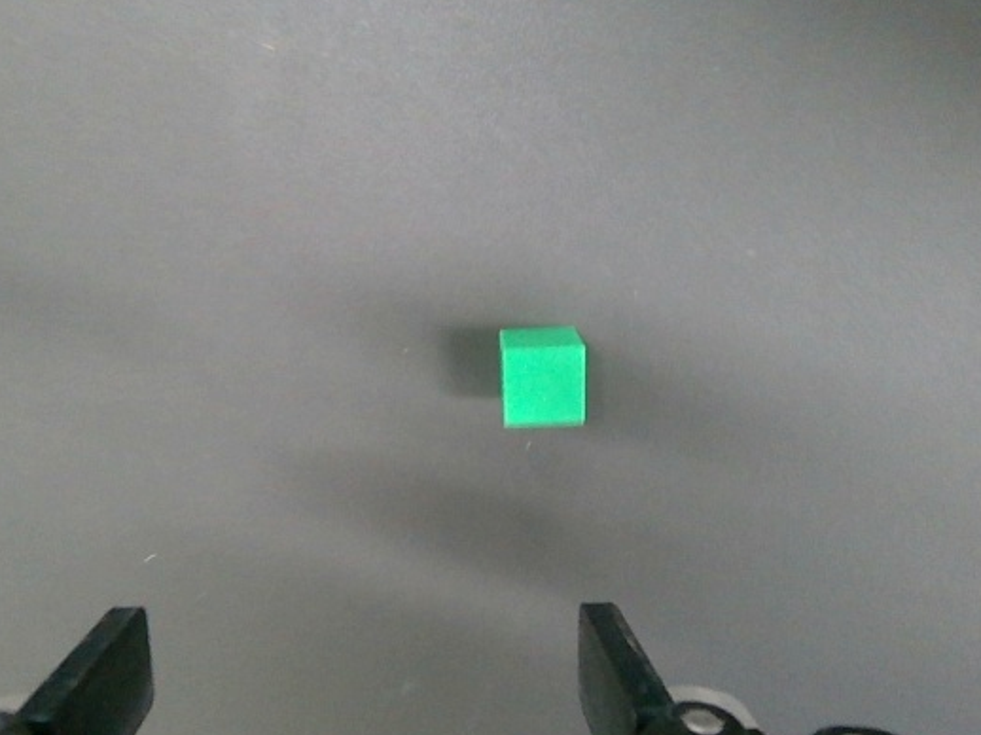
[request] how much do we shift the wrist sideways to center the fingers on the green cube
[reply] Right: 0.065 m.
[request] End effector frame, image vertical: up or down toward the green cube?
[reply] Up.
[request] Tell me the distance from the viewpoint to the green cube.
[reply] 0.309 m.
